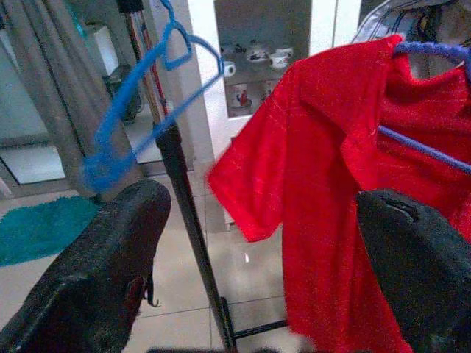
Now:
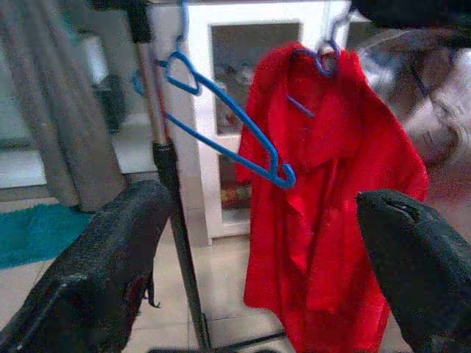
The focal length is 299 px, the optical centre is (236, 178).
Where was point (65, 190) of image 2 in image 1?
[84, 182]
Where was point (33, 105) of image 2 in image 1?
[46, 100]
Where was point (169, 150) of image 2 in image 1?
[173, 137]
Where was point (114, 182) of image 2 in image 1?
[130, 172]
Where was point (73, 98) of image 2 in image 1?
[83, 90]
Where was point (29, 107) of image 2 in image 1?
[42, 102]
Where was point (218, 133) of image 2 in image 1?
[230, 115]
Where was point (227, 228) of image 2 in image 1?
hidden
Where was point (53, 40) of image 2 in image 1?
[58, 33]
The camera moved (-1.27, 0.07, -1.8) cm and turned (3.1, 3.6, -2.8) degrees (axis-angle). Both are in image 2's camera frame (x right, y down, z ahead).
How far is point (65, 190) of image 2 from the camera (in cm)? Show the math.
In image 1: (84, 182)
Lens distortion: small
Corrected for the turn = (84, 182) rotated by (-3.1, -3.6, 2.8) degrees = (59, 190)
Disparity in x = 59 − 65 = -6 px, too small to triangulate
Depth ≈ 107.3 cm
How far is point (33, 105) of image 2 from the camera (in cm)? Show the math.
In image 1: (46, 100)
Lens distortion: small
Corrected for the turn = (46, 100) rotated by (-3.1, -3.6, 2.8) degrees = (25, 104)
Disparity in x = 25 − 33 = -8 px, too small to triangulate
Depth ≈ 92.1 cm
